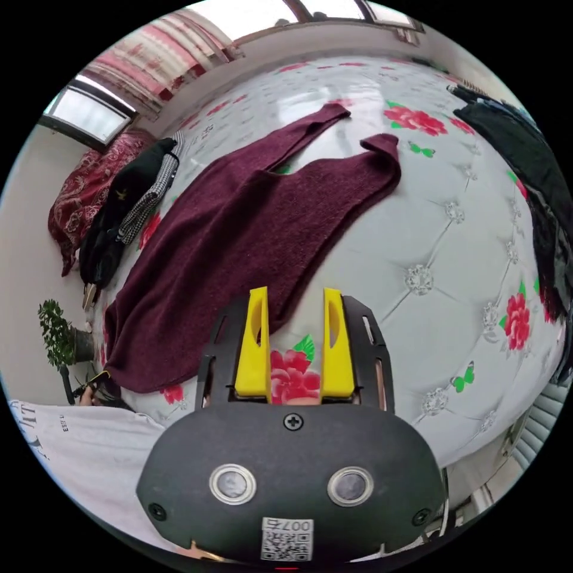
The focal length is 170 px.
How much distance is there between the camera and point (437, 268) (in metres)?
0.145

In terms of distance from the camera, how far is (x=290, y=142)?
0.819 feet

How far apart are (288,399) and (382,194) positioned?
11.35 inches

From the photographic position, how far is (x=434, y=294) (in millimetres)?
144

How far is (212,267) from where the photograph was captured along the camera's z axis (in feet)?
0.802

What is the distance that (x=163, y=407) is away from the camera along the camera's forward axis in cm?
25.8

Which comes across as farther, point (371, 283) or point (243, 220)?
point (243, 220)

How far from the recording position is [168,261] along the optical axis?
0.299m

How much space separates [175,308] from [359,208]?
0.326 m

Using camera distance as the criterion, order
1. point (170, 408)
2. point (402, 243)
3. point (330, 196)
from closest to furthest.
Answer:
1. point (402, 243)
2. point (330, 196)
3. point (170, 408)

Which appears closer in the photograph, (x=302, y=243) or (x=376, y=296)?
(x=376, y=296)

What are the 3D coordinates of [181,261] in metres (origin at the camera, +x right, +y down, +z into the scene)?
(-0.206, -0.061, 0.285)

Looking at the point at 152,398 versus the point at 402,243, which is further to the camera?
the point at 152,398

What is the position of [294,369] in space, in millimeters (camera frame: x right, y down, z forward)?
(8, 89, 184)

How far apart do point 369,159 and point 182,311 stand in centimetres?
39.2

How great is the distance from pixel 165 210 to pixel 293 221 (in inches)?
17.54

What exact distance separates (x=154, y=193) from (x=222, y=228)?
408mm

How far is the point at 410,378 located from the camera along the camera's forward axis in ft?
0.451

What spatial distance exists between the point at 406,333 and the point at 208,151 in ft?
2.147

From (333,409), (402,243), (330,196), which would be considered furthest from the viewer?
(330,196)

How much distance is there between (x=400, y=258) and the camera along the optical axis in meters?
0.163

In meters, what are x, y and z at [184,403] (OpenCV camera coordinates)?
(-0.193, 0.206, 0.237)

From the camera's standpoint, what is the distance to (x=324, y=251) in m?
0.195
